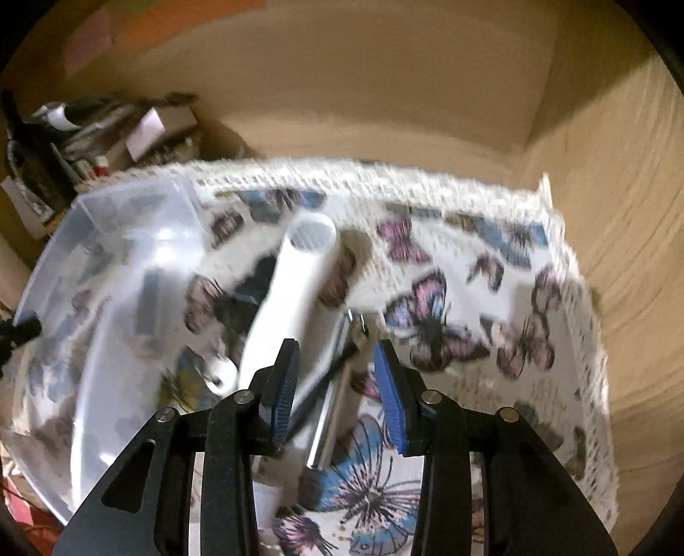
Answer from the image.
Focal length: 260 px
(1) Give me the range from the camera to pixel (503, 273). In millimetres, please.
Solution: 197
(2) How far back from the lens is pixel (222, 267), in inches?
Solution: 8.0
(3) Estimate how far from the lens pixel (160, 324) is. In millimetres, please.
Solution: 175
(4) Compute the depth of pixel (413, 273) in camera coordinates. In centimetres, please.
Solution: 20.0
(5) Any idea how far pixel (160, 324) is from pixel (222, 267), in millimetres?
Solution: 72
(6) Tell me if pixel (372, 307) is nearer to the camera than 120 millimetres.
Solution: no
